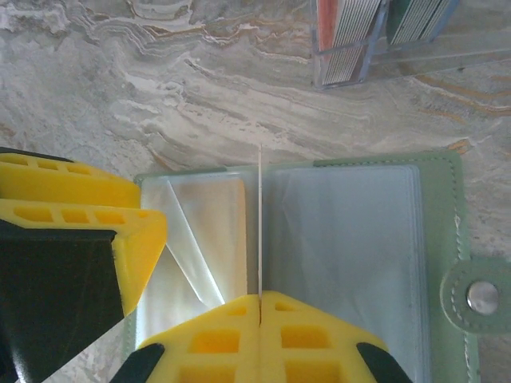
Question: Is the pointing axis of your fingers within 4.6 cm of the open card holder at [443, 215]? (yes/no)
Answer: no

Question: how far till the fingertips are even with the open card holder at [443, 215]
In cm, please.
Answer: about 3.8 cm

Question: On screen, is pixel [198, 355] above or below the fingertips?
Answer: below

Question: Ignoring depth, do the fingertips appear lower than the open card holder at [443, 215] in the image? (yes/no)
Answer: yes

